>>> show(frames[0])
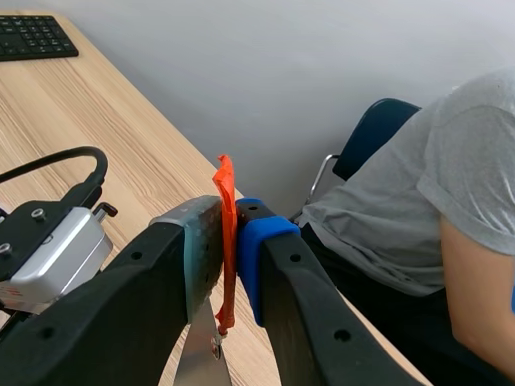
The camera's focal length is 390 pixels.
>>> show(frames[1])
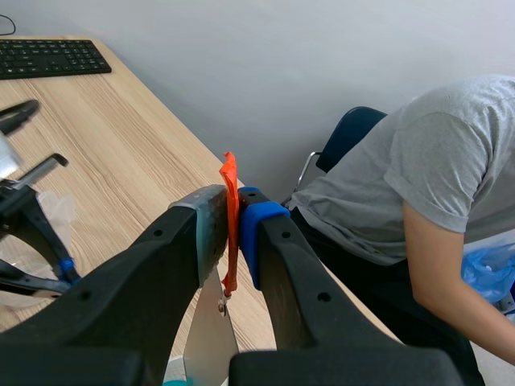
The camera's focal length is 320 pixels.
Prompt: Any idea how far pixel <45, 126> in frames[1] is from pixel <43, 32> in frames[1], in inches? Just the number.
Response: 15.5

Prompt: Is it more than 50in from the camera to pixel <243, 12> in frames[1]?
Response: Nope

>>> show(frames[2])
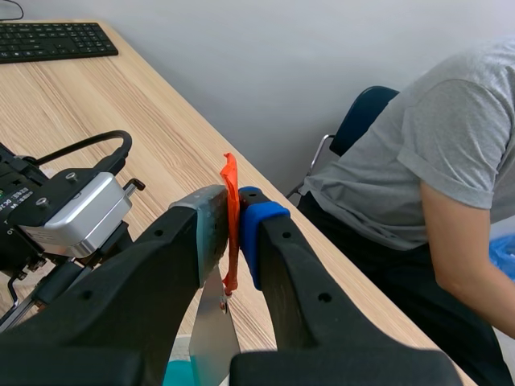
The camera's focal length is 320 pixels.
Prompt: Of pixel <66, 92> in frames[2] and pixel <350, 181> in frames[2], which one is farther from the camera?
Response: pixel <350, 181> in frames[2]

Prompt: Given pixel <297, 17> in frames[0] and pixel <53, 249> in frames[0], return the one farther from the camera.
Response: pixel <297, 17> in frames[0]

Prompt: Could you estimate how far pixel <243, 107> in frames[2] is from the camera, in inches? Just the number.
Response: 37.7

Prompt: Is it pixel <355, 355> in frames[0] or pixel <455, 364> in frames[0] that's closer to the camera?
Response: pixel <355, 355> in frames[0]

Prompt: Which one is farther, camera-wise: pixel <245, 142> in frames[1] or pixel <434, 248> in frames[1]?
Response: pixel <245, 142> in frames[1]

